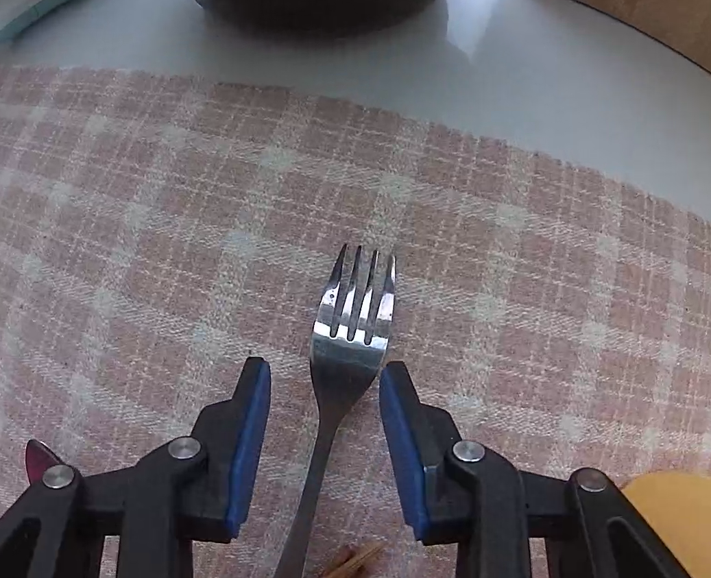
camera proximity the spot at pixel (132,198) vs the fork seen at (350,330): fork seen at (350,330)
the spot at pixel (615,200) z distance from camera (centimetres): 16.3
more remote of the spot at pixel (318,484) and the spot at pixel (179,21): spot at pixel (179,21)
